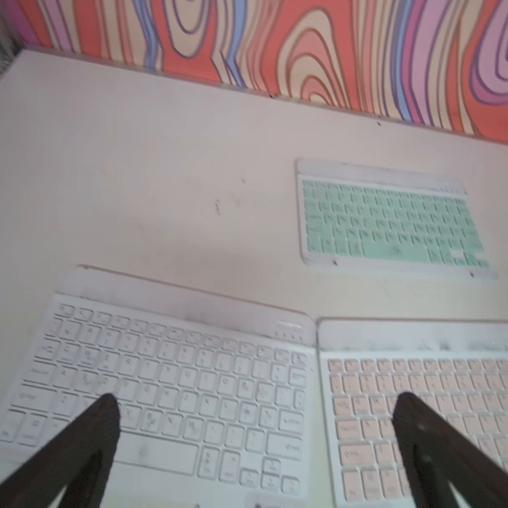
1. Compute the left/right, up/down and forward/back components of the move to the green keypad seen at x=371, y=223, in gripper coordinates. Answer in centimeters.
right 14.3; down 4.2; forward 26.3
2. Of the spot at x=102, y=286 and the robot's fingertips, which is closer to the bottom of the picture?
The robot's fingertips
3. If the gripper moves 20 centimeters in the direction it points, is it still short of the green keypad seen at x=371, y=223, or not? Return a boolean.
True
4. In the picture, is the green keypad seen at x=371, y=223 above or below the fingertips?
Above
